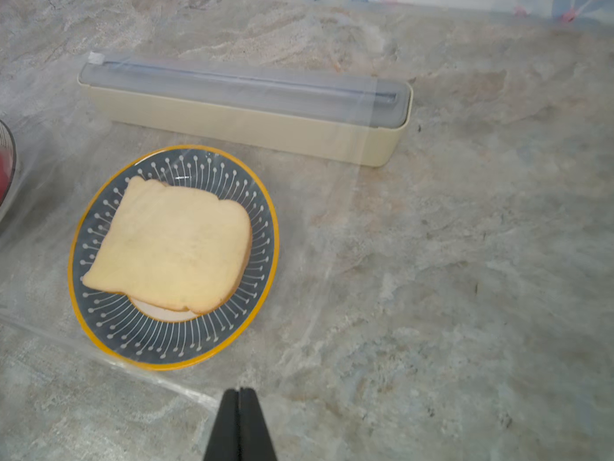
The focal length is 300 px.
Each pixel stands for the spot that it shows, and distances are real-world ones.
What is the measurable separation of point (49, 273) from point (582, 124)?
1.890 feet

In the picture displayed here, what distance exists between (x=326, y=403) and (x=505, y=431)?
0.434 feet

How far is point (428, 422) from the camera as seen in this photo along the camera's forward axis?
258mm

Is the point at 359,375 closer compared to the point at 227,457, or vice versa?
the point at 227,457

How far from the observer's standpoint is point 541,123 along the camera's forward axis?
36.3cm

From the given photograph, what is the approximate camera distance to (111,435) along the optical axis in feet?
0.765

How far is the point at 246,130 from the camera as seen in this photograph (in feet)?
1.046

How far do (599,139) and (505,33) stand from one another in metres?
0.151

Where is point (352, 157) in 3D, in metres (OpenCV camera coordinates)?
(0.044, -0.071, 0.328)

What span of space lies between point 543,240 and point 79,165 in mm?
501

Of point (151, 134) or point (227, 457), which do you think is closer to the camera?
point (227, 457)

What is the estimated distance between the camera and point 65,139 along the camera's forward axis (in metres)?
0.341

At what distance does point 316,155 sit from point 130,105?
0.745 ft

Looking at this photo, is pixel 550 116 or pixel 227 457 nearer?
pixel 227 457

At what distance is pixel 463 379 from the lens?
0.889 feet

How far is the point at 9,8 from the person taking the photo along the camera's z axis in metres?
0.435

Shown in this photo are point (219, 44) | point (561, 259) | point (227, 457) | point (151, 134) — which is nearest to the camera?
point (227, 457)

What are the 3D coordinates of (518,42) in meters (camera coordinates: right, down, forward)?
(0.236, -0.201, 0.403)

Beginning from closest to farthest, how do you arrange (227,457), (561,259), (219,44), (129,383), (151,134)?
(227,457)
(129,383)
(561,259)
(151,134)
(219,44)

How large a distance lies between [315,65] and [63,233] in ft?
1.188

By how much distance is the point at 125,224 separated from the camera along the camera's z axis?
0.258 metres

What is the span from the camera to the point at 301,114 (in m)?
0.291

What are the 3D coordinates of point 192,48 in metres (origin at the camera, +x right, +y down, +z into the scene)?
(-0.164, -0.241, 0.399)
